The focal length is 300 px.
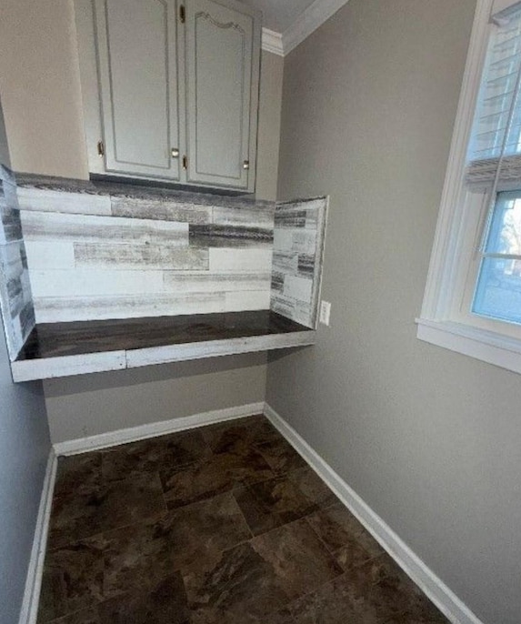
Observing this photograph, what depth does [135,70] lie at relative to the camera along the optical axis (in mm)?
1370

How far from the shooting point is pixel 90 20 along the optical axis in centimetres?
127

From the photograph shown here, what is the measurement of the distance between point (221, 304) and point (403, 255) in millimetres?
1206

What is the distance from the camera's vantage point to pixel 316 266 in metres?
1.71

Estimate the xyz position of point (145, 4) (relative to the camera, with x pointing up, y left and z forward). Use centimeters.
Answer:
(137, 51, 133)

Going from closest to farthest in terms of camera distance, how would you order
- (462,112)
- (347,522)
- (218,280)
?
1. (462,112)
2. (347,522)
3. (218,280)

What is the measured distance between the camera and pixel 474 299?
1091 millimetres

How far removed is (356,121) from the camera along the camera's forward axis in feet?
4.61

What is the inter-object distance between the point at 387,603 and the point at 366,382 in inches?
33.5

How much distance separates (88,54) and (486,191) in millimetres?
1688

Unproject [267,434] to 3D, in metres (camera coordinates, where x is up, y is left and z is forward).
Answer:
(-0.89, -0.05, 2.20)

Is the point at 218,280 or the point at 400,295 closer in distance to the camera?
the point at 400,295

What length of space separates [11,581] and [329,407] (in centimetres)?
145

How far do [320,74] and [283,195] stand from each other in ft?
2.13

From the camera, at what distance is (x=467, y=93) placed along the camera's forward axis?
3.24 feet

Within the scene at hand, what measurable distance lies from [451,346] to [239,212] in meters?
1.45

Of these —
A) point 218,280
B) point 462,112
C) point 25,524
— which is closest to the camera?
point 462,112

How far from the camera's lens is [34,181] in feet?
4.86

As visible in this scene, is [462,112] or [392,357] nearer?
[462,112]

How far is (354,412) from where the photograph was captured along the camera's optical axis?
1555mm

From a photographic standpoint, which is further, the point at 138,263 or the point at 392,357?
the point at 138,263

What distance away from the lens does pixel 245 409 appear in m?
2.39

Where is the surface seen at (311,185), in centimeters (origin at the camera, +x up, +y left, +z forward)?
(73, -29, 172)
